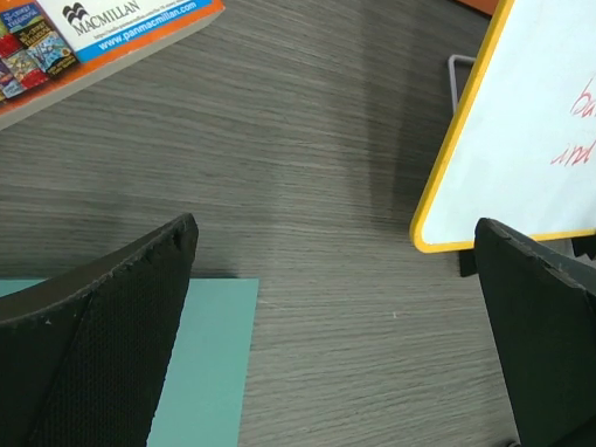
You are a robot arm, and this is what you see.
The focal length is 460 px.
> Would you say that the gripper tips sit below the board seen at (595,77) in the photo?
Yes.
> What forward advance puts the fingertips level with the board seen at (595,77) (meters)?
0.144 m.
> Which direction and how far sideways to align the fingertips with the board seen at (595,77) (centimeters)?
15.8 cm to the right.
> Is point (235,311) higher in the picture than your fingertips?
No.
